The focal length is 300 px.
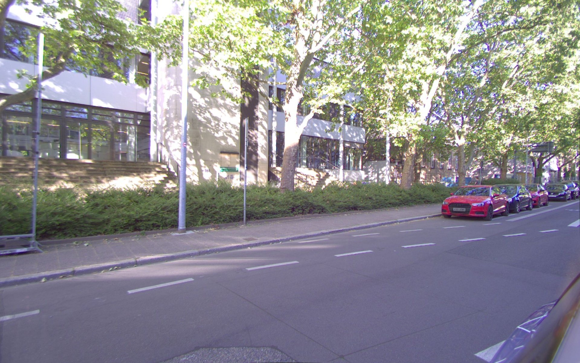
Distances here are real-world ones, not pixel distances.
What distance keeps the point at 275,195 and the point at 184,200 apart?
3256mm

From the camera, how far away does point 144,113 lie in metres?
19.8

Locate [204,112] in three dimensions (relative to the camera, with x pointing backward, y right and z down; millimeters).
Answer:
(-17027, -4658, -3593)

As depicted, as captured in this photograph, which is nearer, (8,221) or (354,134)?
(8,221)

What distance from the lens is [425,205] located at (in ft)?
55.4

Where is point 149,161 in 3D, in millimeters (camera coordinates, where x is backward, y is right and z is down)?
(-15948, -7262, -856)

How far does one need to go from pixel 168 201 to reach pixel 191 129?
8.78 m

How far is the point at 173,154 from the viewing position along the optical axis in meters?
16.5

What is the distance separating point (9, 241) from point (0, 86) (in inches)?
573

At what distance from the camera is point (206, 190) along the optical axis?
10050 millimetres

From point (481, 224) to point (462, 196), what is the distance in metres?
2.20

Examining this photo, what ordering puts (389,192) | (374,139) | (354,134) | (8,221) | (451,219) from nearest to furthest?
(8,221)
(451,219)
(389,192)
(354,134)
(374,139)

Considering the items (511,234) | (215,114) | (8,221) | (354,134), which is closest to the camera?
(8,221)

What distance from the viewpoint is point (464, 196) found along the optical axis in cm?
1255

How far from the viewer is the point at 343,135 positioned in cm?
3229

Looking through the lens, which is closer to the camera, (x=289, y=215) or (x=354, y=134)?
(x=289, y=215)

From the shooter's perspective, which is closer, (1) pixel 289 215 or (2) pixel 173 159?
(1) pixel 289 215

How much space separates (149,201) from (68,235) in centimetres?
216

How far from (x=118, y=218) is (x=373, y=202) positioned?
10.5m

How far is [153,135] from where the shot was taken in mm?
16248

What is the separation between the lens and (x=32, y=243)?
19.4 feet

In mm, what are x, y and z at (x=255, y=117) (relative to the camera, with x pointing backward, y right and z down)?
(-19232, -1947, -3724)

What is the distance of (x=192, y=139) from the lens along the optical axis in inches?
654
